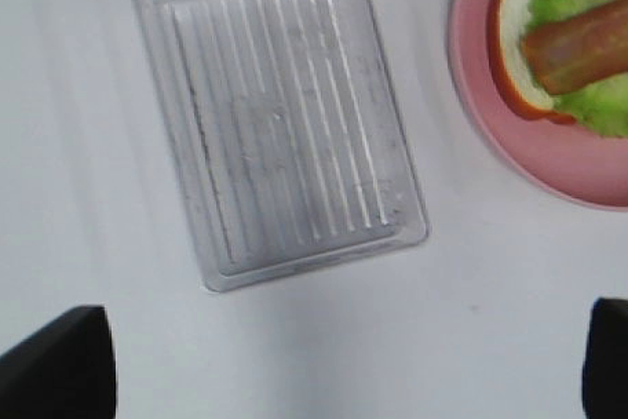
Prompt: Whether the bacon strip is to the gripper's right.
Options: No | Yes
Response: Yes

Prompt: From this vantage point, how far off is the bacon strip?
Options: 418 mm | 762 mm
Response: 418 mm

